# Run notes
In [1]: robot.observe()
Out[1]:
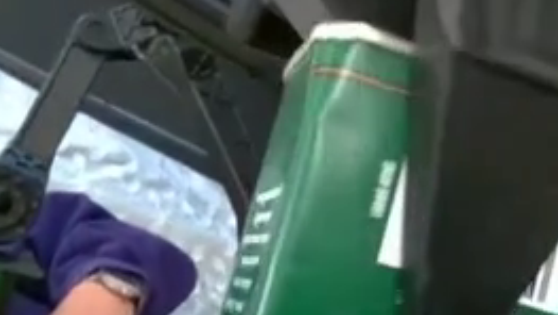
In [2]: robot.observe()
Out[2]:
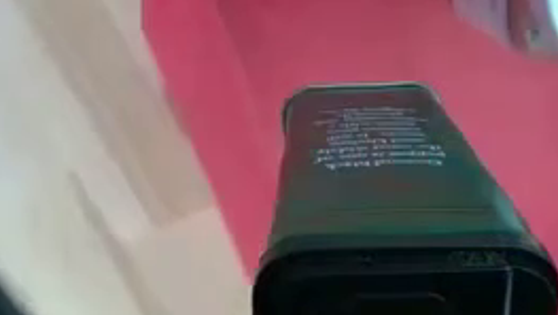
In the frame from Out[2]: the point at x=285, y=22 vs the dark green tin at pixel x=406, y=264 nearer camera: The dark green tin at pixel x=406, y=264
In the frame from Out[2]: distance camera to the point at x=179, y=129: 10.2 inches
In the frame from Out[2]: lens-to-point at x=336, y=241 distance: 2.7 inches
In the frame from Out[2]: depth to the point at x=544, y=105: 9.9 inches
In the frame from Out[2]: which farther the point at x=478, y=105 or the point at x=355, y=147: The point at x=478, y=105
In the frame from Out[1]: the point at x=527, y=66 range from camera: 3.0 inches
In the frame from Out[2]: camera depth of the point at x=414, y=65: 9.8 inches
